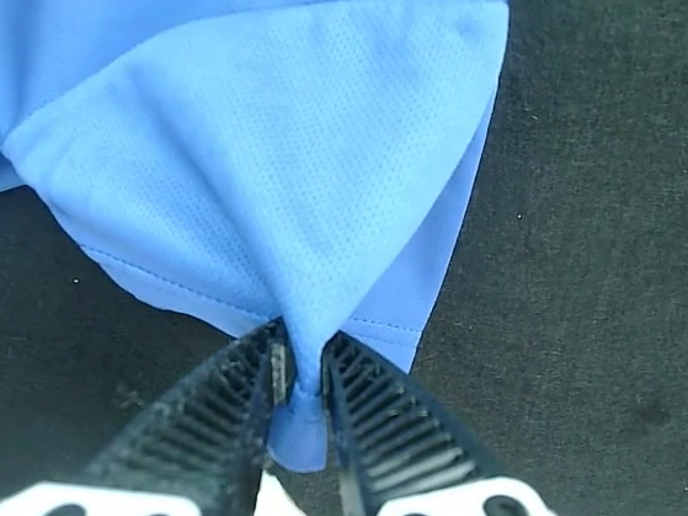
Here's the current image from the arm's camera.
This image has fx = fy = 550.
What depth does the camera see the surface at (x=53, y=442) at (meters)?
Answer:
0.236 meters
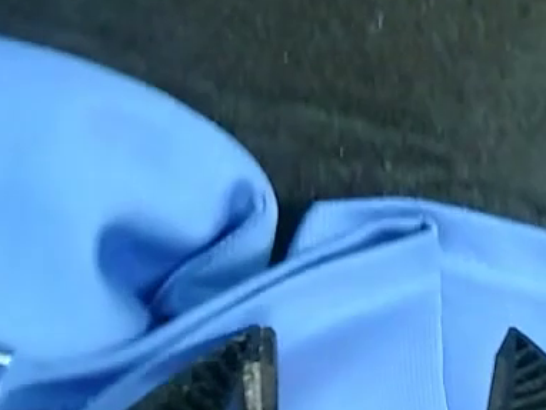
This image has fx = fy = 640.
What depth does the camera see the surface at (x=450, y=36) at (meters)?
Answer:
0.126 meters
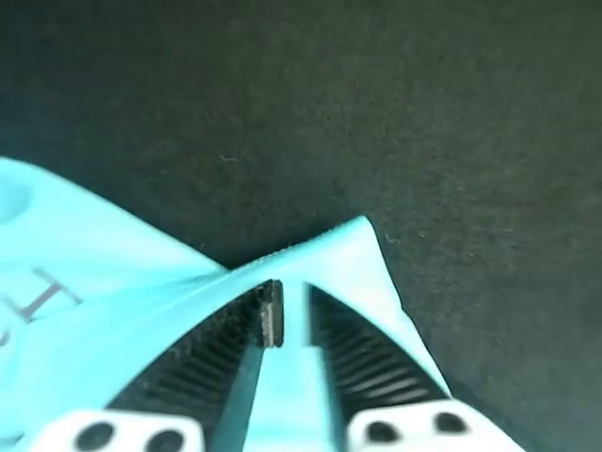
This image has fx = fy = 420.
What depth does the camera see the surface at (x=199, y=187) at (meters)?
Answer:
0.156 meters
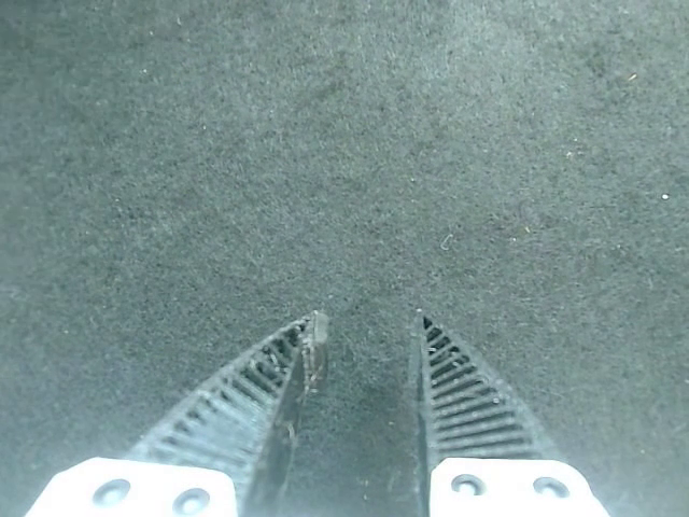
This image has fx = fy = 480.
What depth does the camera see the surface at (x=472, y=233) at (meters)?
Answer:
0.148 meters
